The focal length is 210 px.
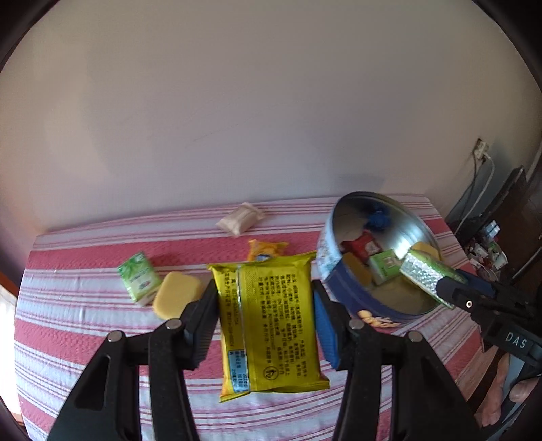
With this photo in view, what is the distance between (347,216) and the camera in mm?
354

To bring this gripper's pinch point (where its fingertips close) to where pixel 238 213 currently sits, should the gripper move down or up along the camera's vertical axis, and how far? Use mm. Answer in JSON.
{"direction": "up", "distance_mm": 63}

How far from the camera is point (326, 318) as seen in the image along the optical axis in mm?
83

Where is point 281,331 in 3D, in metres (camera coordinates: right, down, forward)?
(0.006, 0.051, 0.095)

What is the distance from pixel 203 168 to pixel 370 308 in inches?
12.83

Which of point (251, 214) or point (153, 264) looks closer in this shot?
point (153, 264)

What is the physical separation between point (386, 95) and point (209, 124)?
0.33 m

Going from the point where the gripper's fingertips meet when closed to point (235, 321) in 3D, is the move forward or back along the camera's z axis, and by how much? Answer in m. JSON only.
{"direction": "back", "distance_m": 0.034}

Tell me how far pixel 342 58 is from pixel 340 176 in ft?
0.82

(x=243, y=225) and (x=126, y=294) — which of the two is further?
(x=243, y=225)

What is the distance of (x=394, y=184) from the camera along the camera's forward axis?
18.65 inches

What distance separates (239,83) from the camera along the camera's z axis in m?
0.24

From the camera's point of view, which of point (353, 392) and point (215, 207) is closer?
point (353, 392)

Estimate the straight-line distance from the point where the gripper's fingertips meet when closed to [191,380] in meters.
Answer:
0.18

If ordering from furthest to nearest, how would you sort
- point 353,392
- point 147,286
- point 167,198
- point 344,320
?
point 167,198
point 147,286
point 344,320
point 353,392

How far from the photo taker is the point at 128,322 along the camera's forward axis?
215 millimetres

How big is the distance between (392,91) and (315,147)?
20.4cm

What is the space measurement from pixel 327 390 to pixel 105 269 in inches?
14.56

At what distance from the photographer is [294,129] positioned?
331mm

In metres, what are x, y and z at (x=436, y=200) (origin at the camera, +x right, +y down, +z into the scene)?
(0.607, -0.105, 0.566)

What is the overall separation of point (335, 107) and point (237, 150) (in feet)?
0.63

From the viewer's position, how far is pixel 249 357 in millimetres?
88

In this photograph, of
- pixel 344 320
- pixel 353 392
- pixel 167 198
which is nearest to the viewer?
pixel 353 392

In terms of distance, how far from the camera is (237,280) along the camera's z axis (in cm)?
10.4

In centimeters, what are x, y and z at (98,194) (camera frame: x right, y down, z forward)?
(-29.2, -6.1, 26.1)

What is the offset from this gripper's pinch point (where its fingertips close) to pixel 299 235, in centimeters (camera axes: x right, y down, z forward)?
(5.3, -2.5, 22.1)

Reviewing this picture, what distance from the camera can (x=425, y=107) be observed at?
303 mm
